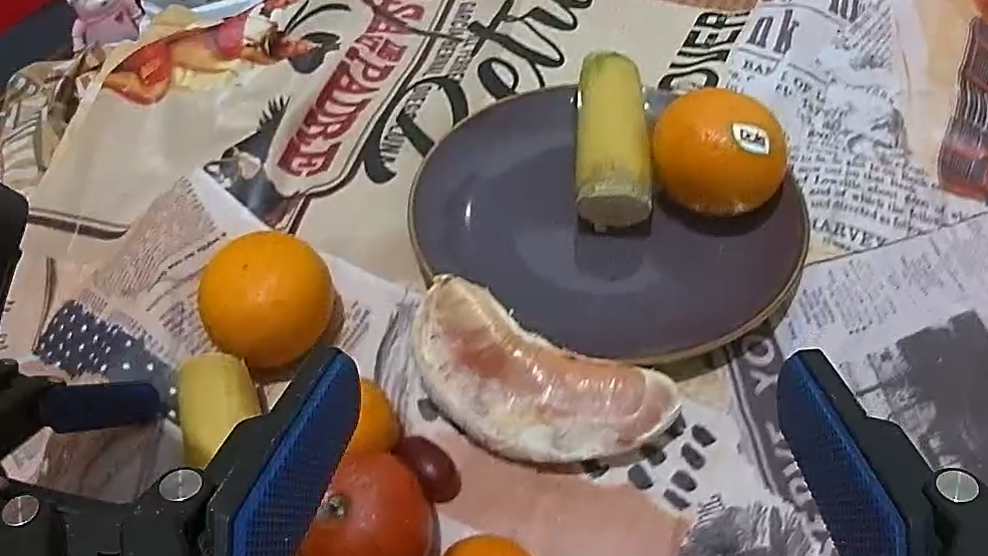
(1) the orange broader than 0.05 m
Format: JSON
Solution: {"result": true}
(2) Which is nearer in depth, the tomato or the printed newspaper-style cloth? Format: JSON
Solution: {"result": "tomato"}
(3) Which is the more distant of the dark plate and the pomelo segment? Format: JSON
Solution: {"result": "dark plate"}
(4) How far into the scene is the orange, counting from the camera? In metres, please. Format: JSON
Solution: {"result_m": 0.278}
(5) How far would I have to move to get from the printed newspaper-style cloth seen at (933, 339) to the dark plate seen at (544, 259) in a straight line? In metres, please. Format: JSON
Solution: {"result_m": 0.193}
